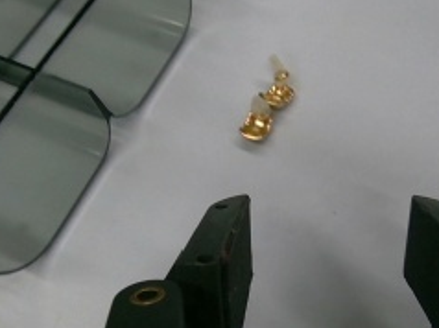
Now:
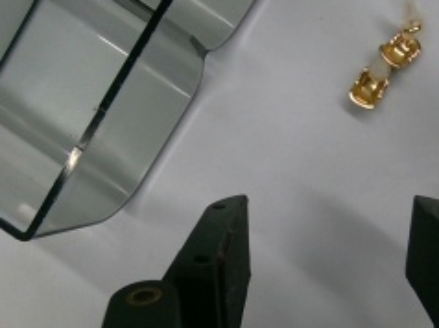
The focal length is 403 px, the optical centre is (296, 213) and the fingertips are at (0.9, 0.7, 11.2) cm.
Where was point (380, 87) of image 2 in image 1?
[267, 123]
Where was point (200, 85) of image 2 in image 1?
[109, 148]
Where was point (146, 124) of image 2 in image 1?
[55, 181]
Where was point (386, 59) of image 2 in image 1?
[266, 101]
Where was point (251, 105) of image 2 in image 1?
[157, 158]
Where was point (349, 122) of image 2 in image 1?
[245, 157]
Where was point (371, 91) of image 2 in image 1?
[259, 128]
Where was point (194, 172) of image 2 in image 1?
[106, 223]
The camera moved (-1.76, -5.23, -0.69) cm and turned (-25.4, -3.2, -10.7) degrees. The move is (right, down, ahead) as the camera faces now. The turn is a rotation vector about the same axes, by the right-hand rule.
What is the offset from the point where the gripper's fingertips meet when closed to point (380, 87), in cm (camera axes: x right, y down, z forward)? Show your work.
Same point in image 1: (267, 123)
Lens distortion: small
Corrected for the turn = (267, 123) rotated by (25.4, 3.2, 10.7) degrees = (326, -103)
Disparity in y = -103 - 87 = -190 px
Pixels from centre = -103 - 213 = -316 px
Depth = (focal length · move down - pixels from centre · move ahead) / disparity = (403 · (-5.23) - (-316) · (-0.69)) / (-190) = (-2107.69 - 218.04) / (-190) = -2325.73 / (-190) = 12.2 cm
Right of the camera = (x - centre x) · depth / focal length = (380 - 296) · 12.2 / 403 = 2.5 cm
Down from the camera = (y - centre y) · depth / focal length = (87 - 213) · 12.2 / 403 = -3.8 cm
Offset = (right, down, depth) - fingertips = (2.5, -3.8, 12.2) - (0.9, 0.7, 11.2) = (1.6, -4.5, 1.0) cm
Would the fingertips close on that exact spot? no
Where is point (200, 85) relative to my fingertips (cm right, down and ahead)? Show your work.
Same point in image 1: (109, 148)
Lens distortion: small
Corrected for the turn = (109, 148) rotated by (25.4, 3.2, 10.7) degrees = (135, -101)
Disparity in y = -101 - 85 = -186 px
Pixels from centre = -101 - 213 = -314 px
Depth = (focal length · move down - pixels from centre · move ahead) / disparity = (403 · (-5.23) - (-314) · (-0.69)) / (-186) = (-2107.69 - 216.66) / (-186) = -2324.35 / (-186) = 12.5 cm
Right of the camera = (x - centre x) · depth / focal length = (200 - 296) · 12.5 / 403 = -3.0 cm
Down from the camera = (y - centre y) · depth / focal length = (85 - 213) · 12.5 / 403 = -4.0 cm
Offset = (right, down, depth) - fingertips = (-3.0, -4.0, 12.5) - (0.9, 0.7, 11.2) = (-3.9, -4.7, 1.3) cm
Would the fingertips close on that exact spot? no
